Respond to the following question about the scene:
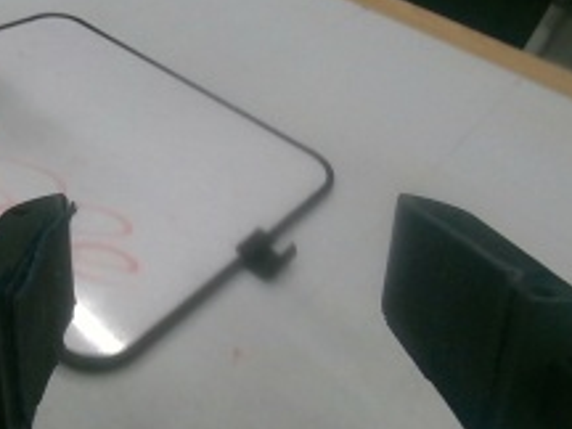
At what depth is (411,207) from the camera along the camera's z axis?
0.324 ft

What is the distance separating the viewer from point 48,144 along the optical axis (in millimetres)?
242

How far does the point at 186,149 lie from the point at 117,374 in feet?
0.394

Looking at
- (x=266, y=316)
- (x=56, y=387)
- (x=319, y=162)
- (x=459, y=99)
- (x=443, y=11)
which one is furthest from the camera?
(x=443, y=11)

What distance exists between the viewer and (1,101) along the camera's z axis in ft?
0.838

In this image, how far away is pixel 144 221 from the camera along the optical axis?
22.3 centimetres

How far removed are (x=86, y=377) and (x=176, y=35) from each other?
242 mm

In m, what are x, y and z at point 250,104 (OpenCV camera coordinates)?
(-0.020, -0.059, 0.312)

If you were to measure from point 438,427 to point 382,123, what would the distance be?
0.587 feet

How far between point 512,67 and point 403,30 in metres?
0.081

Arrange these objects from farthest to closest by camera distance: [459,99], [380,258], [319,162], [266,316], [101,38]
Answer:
[459,99]
[101,38]
[319,162]
[380,258]
[266,316]

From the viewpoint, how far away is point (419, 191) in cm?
29.0

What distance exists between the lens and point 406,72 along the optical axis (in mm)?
382

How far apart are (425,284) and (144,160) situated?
0.590ft

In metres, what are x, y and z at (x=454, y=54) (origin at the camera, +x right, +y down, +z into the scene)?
(0.112, -0.110, 0.420)

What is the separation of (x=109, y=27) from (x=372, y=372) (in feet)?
0.839

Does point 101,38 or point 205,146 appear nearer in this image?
point 205,146

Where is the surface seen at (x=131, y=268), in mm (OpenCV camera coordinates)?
(-56, 20, 204)

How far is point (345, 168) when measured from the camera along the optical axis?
290mm

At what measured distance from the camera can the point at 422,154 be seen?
31.6cm

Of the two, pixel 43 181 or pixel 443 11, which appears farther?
pixel 443 11

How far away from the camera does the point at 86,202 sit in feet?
0.729

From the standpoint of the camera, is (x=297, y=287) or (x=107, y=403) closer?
(x=107, y=403)
